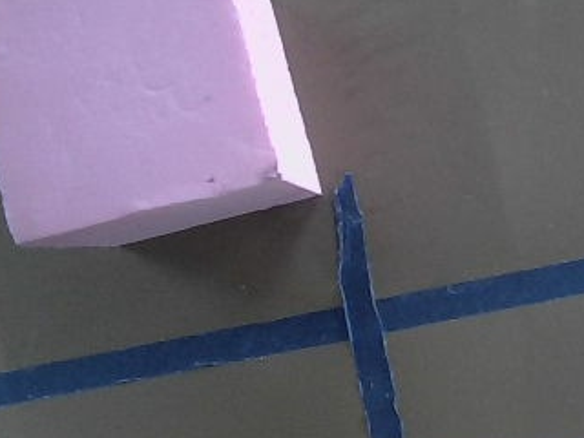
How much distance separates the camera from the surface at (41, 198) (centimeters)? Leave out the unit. 19.4
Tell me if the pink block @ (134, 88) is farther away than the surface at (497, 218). no
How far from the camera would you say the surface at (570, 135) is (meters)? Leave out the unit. 0.232
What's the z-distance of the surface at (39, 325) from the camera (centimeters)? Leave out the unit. 25.5
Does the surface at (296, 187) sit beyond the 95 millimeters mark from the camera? yes
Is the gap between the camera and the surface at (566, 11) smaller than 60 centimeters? yes
